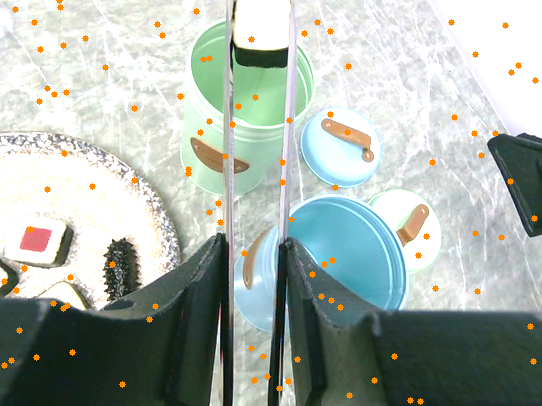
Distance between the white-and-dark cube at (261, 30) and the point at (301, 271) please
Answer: 9.2cm
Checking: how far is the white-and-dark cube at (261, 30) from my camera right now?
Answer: 12.7cm
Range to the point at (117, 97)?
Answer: 38.5cm
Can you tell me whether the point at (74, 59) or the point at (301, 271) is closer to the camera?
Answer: the point at (301, 271)
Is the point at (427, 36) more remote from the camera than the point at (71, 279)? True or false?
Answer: true
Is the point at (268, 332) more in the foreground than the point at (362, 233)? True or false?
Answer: false
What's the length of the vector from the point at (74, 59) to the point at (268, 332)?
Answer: 38.3cm
